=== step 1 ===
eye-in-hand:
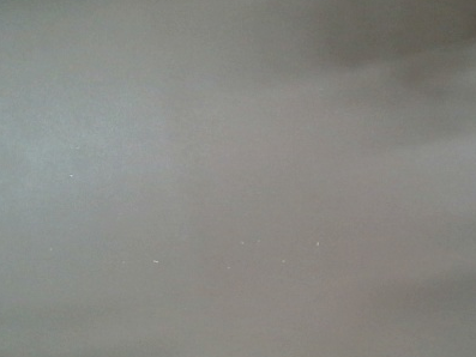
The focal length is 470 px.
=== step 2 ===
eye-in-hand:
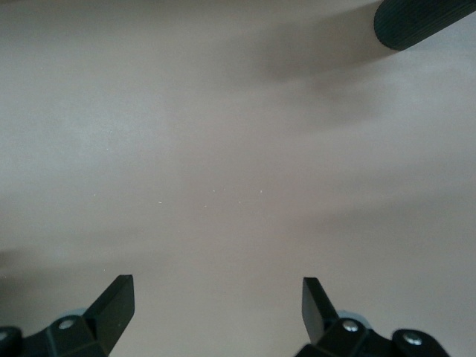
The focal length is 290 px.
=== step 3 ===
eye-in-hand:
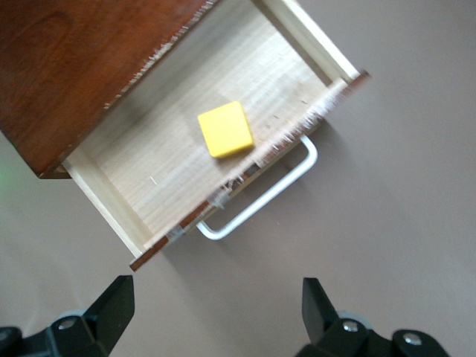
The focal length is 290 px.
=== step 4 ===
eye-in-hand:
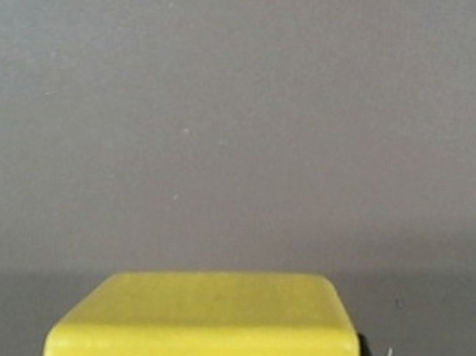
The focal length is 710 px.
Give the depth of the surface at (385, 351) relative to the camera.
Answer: 24.9cm.
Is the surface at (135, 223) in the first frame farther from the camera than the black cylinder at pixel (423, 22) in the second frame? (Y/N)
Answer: Y.
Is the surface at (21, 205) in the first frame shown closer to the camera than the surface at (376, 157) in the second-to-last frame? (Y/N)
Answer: N.
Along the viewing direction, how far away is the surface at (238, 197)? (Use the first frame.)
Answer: 55.9cm.
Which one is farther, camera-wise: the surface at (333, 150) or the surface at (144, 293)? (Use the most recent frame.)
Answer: The surface at (333, 150).
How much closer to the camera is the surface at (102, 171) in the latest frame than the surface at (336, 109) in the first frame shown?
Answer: 29.3cm.
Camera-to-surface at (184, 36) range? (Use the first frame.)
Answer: 55.6cm.
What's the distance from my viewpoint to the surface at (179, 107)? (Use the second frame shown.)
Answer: 53.8cm.
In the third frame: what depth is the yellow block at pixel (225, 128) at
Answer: 31.6cm.
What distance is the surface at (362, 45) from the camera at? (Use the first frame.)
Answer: 53.3cm.
